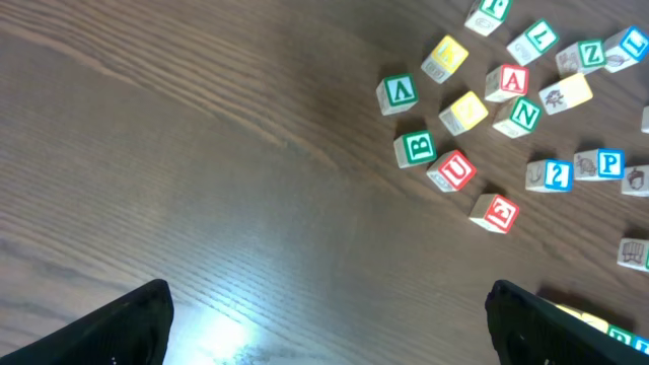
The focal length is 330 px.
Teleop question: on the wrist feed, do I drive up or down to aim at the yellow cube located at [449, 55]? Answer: up
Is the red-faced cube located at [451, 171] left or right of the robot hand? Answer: right
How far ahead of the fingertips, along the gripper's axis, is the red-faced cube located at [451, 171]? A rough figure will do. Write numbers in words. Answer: twenty-three centimetres
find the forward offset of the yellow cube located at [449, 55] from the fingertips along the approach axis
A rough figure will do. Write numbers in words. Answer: twenty-nine centimetres
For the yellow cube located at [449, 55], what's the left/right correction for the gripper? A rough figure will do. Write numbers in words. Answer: right twelve centimetres
